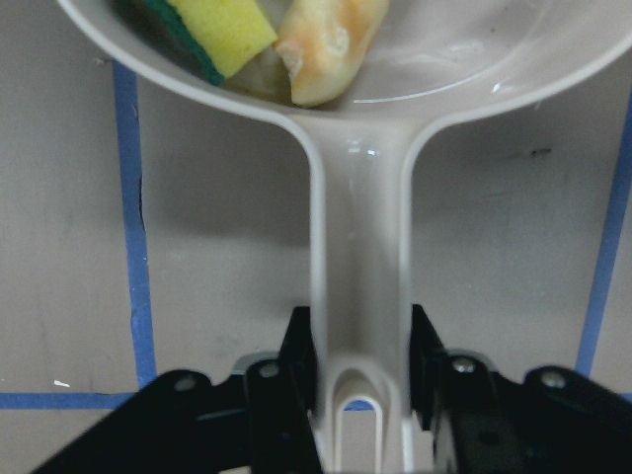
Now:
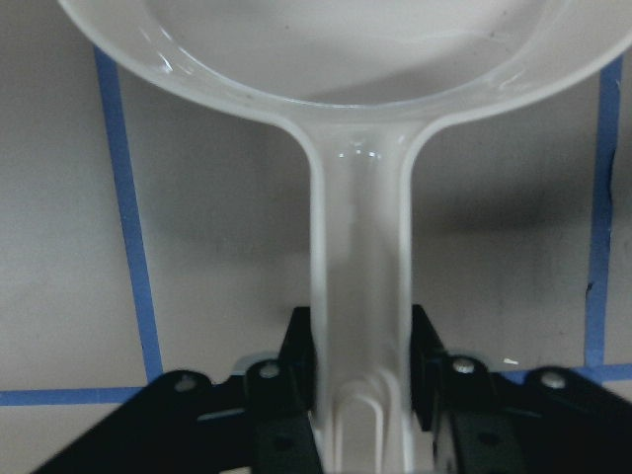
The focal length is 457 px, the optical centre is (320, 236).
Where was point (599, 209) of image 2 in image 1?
[142, 236]
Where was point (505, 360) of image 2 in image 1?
[55, 383]
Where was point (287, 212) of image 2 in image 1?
out of view
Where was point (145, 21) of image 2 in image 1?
out of view
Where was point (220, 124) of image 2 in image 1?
out of view
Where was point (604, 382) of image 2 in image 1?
hidden
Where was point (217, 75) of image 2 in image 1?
out of view
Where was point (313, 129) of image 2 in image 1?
moved
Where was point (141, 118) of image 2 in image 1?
out of view
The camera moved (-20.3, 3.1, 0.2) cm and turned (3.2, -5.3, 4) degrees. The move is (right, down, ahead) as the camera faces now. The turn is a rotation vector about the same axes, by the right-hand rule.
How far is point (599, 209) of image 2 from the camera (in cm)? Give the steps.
Match in image 1: (142, 236)
Lens distortion: small
With the camera's turn undone = (142, 236) rotated by (-3.2, 5.3, -4) degrees = (190, 272)
Parallax in x = 190 − 599 = -409 px
Pixels from centre = 190 − 320 = -130 px
Depth = (focal length × move right − pixels from centre × move ahead) ÷ parallax = (457 × (-20.3) − (-130) × 0.2) ÷ (-409) = (-9277.1 − (-26)) ÷ (-409) = -9251.1 ÷ (-409) = 22.6 cm
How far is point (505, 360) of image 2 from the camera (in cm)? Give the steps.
Match in image 1: (55, 383)
Lens distortion: small
With the camera's turn undone = (55, 383) rotated by (-3.2, 5.3, -4) degrees = (115, 420)
Parallax in x = 115 − 505 = -390 px
Pixels from centre = 115 − 320 = -205 px
Depth = (focal length × move right − pixels from centre × move ahead) ÷ parallax = (457 × (-20.3) − (-205) × 0.2) ÷ (-390) = (-9277.1 − (-41)) ÷ (-390) = -9236.1 ÷ (-390) = 23.7 cm
